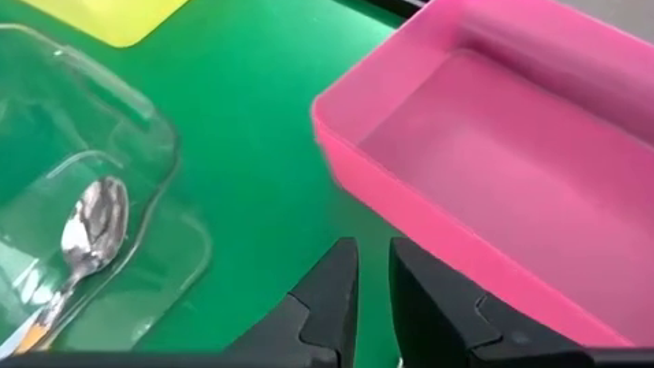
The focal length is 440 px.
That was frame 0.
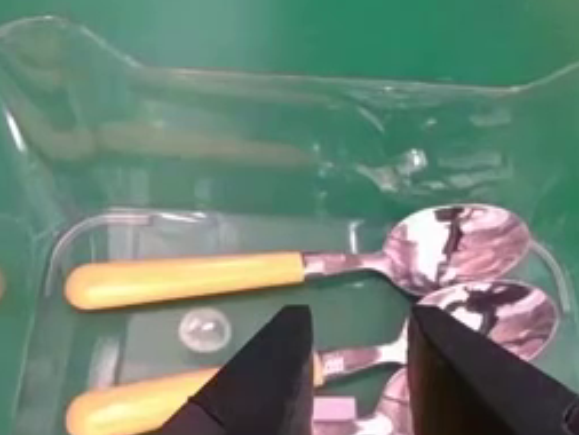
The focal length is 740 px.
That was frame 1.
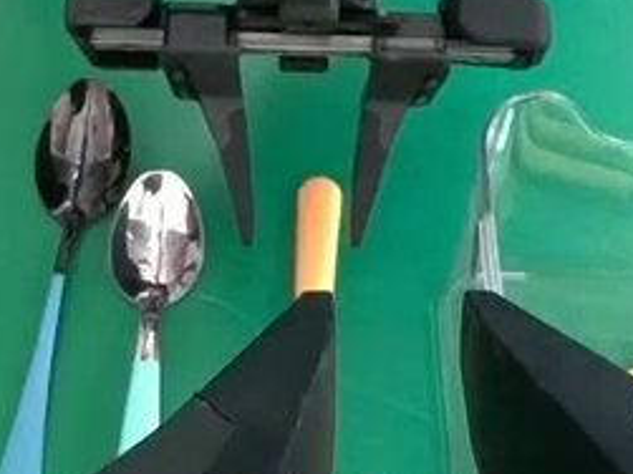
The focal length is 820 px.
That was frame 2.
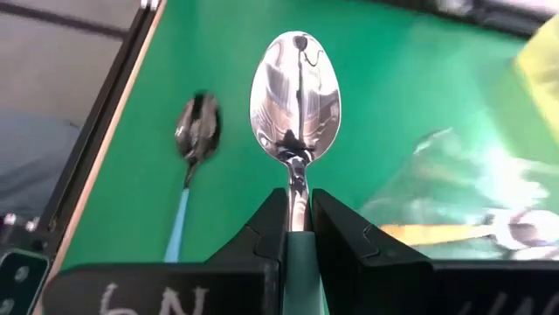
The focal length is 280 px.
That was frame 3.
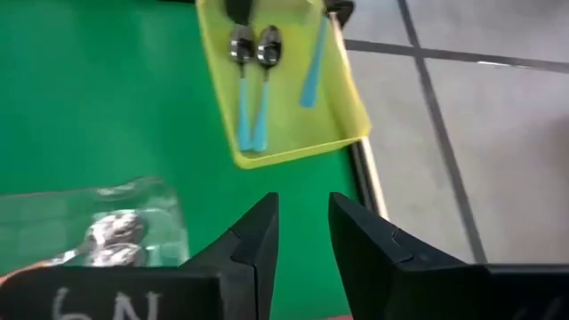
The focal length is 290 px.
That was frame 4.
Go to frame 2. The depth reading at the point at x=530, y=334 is 9 centimeters.
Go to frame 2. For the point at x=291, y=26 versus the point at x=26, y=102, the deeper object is the point at x=26, y=102.
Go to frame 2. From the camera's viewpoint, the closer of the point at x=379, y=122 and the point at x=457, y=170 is the point at x=379, y=122.
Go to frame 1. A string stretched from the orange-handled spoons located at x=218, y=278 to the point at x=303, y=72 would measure 13 centimeters.
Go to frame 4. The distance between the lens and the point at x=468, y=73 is 184 centimeters.
